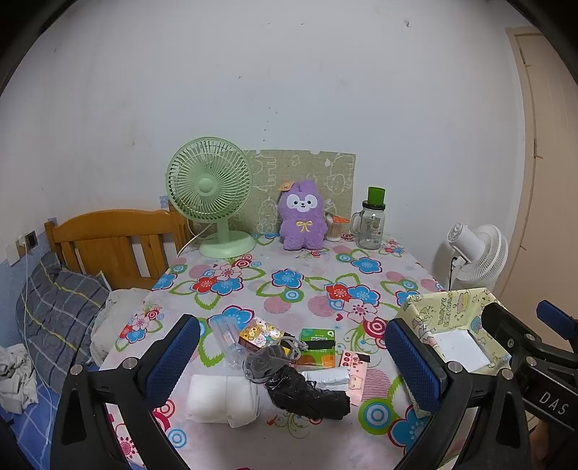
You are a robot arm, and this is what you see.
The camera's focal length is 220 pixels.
The 3D distance between the surface at column 307, row 270 and the surface at column 400, row 165 comes to 0.522 metres.
The depth of the surface at column 289, row 145 is 0.655 metres.
In this image, the depth of the surface at column 307, row 270 is roughly 0.550 metres.
Seen from the camera, of the surface at column 376, row 293 and the surface at column 160, row 371 the further one is the surface at column 376, row 293.
Comparing how far the surface at column 400, row 165 and the surface at column 401, row 417 are from the camera, the farther is the surface at column 400, row 165.
